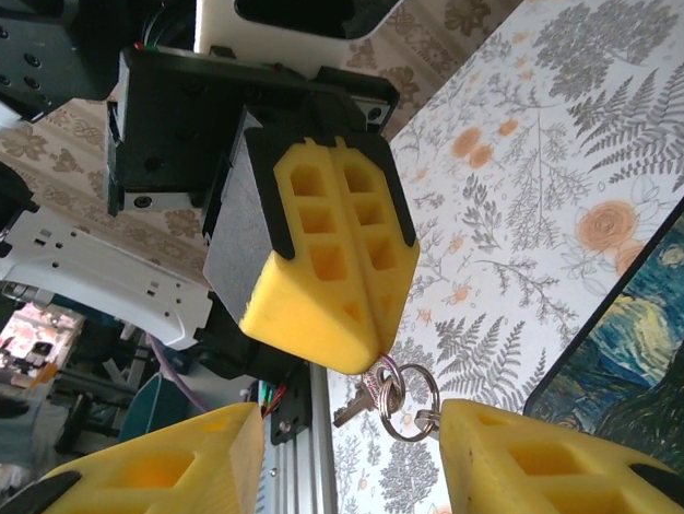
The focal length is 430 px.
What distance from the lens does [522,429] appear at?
74 mm

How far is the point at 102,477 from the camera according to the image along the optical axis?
0.063 metres

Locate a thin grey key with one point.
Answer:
(378, 370)

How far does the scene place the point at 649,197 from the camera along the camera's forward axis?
0.292 m

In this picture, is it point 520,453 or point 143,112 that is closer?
point 520,453

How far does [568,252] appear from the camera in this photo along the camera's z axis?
0.323 m

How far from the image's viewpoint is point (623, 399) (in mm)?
175

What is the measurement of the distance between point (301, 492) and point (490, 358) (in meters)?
0.246

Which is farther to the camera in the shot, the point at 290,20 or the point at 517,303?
the point at 517,303

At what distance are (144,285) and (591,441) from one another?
1.430ft

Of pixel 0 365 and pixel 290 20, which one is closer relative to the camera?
pixel 290 20

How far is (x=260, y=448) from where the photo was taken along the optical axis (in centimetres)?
9.2

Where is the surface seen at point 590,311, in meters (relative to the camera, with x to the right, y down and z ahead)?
(0.171, 0.037, 0.289)

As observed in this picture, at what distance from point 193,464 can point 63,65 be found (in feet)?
0.604

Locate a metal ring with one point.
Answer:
(410,402)

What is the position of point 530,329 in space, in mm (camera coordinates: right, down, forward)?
(142, 55, 319)

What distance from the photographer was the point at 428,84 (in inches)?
26.12

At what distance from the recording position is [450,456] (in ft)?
0.279

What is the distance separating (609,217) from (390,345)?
272mm
